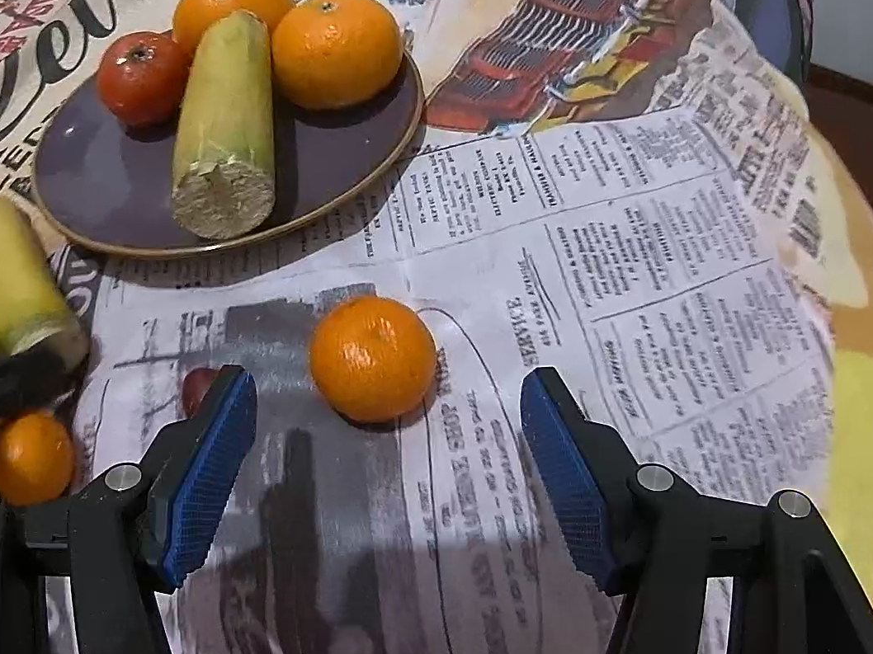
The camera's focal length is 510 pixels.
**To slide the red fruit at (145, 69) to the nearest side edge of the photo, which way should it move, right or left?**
left

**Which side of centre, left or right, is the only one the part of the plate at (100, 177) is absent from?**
right

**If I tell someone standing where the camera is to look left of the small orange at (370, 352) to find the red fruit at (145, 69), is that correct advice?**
yes

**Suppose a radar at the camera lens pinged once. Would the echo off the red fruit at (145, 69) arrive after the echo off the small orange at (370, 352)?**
yes

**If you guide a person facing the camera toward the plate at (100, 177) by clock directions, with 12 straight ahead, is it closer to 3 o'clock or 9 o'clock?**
3 o'clock

